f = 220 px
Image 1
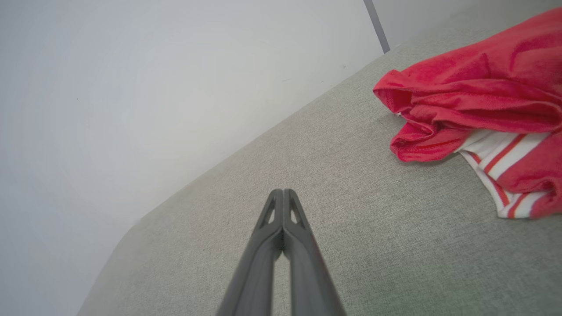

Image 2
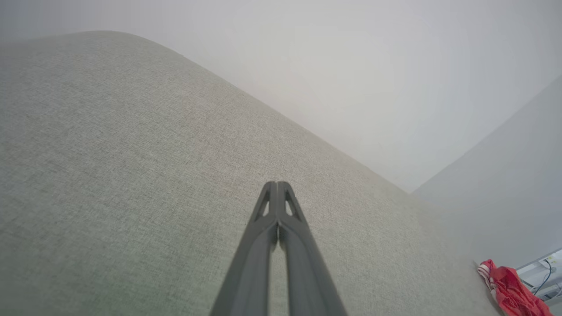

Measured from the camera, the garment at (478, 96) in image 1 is 5.8 inches away.
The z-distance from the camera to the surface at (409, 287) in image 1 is 5.6 inches.
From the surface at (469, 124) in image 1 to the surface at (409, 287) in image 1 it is 4.7 inches.
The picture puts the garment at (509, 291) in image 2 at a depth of 14.2 inches.
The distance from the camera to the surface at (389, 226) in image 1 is 6.8 inches.
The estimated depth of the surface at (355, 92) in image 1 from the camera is 13.4 inches.
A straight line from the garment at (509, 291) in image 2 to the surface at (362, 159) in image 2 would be 18.6 inches long.
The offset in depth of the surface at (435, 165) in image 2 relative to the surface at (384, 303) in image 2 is 20.2 inches.
